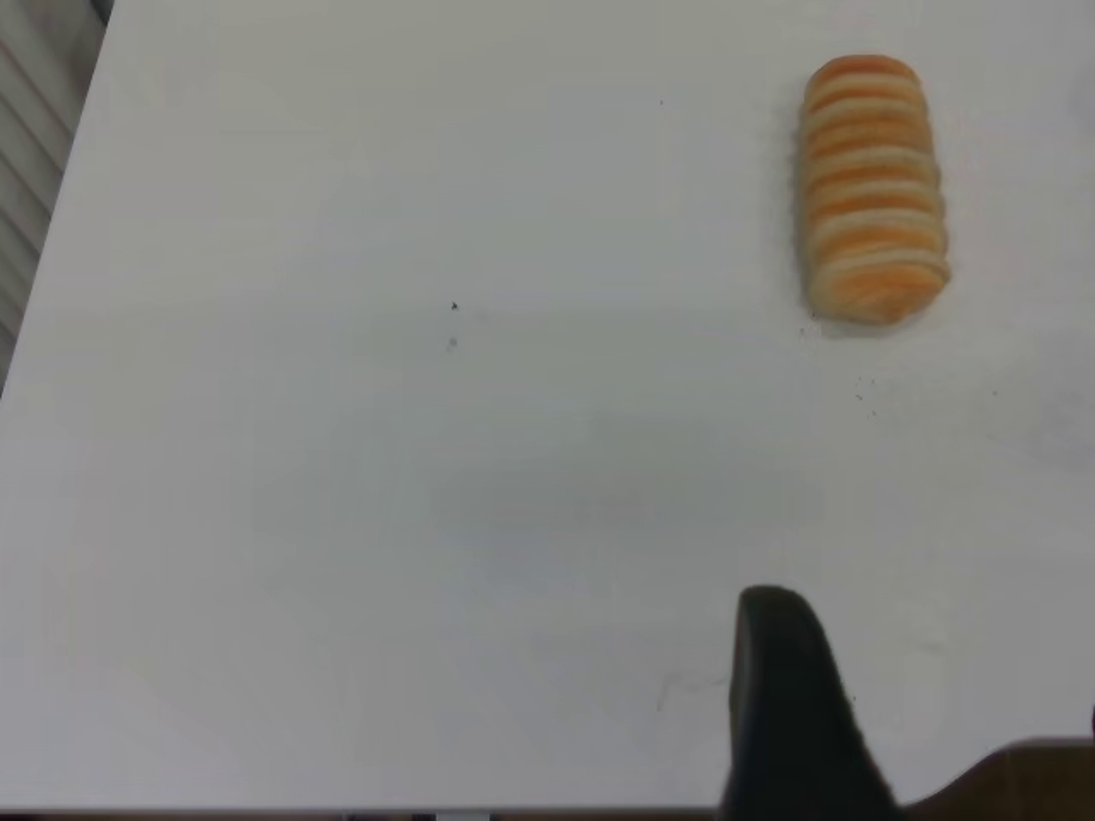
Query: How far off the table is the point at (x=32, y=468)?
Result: Roughly 0.0 cm
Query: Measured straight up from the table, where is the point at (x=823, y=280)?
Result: Roughly 2.6 cm
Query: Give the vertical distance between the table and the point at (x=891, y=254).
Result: Roughly 3.8 cm
